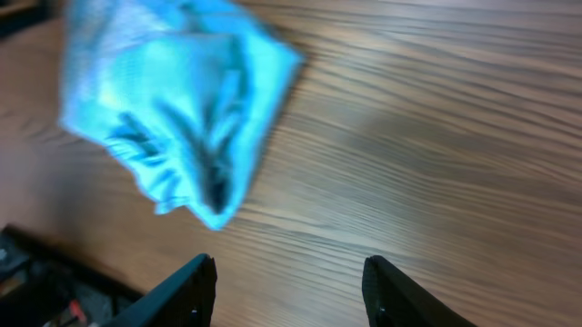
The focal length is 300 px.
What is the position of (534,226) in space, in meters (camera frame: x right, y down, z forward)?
(0.175, 0.046, 0.208)

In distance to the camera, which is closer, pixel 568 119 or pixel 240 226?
pixel 568 119

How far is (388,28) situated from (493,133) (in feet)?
0.333

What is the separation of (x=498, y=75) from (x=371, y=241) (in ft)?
0.511

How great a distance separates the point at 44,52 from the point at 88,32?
0.098 m

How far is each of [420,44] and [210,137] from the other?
0.169 metres

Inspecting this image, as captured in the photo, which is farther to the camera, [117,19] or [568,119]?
[117,19]

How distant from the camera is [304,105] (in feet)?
0.789

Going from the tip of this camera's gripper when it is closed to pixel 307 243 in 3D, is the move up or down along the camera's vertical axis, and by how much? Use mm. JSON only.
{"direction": "down", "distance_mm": 43}

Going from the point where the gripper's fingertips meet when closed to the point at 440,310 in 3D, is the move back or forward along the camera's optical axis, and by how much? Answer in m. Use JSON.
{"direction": "back", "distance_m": 0.035}

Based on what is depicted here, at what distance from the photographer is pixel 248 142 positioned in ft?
0.817

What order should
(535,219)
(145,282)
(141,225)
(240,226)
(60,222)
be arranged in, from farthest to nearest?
(60,222) > (145,282) > (141,225) > (240,226) > (535,219)

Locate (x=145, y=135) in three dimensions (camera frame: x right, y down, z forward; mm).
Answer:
(-120, -22, 246)

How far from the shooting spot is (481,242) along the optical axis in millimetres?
224

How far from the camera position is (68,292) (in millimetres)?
412

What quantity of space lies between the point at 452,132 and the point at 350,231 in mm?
116

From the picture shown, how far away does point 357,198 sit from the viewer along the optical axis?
0.249 meters

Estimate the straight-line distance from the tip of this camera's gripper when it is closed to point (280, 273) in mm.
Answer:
225

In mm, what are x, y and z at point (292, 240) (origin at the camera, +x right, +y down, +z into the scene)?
(4, 76, 286)

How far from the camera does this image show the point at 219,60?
0.716ft

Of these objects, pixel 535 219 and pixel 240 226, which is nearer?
pixel 535 219

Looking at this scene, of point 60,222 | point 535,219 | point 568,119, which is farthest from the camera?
point 60,222

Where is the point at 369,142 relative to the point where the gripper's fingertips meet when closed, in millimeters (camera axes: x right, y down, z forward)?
(64, -51, 136)

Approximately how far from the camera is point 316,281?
0.291m

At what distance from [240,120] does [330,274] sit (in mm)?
169

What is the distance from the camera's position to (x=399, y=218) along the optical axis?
0.241 metres

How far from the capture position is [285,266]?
30.0 cm
